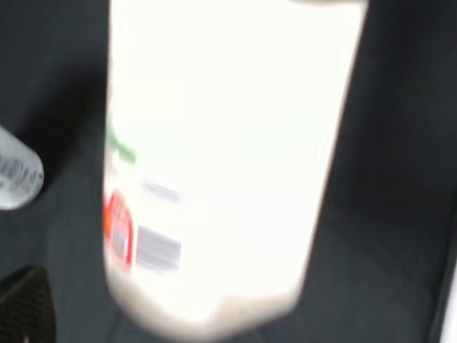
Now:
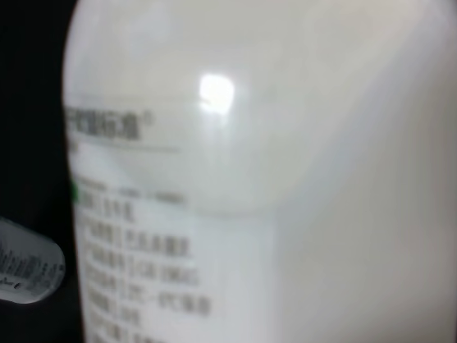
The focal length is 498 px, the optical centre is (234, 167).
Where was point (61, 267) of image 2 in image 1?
[40, 175]
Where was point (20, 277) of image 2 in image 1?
[4, 176]
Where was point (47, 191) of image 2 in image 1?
[27, 107]
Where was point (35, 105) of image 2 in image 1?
[17, 25]
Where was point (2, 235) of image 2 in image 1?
out of view
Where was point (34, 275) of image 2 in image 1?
[16, 177]
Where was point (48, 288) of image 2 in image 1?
[28, 193]
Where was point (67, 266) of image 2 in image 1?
[45, 175]
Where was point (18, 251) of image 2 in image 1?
[4, 150]
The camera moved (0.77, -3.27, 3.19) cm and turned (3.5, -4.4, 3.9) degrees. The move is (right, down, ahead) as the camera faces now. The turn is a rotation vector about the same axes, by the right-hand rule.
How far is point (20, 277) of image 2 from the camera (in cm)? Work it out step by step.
In image 1: (4, 176)
Lens distortion: small
Without the rotation = (4, 176) rotated by (-3.5, 4.4, -3.9) degrees = (50, 220)
Shift in y = 220 - 277 = -57 px
Pixels from centre = 220 - 167 = 53 px
Depth = (focal length × move down - pixels from centre × move ahead) / shift = (498 × (-3.27) - 53 × 3.19) / (-57) = (-1628.46 - 169.07) / (-57) = -1797.53 / (-57) = 31.5 cm
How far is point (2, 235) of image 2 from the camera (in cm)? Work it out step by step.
In image 1: out of view, so can't triangulate
Depth by eye ≈ 29.5 cm
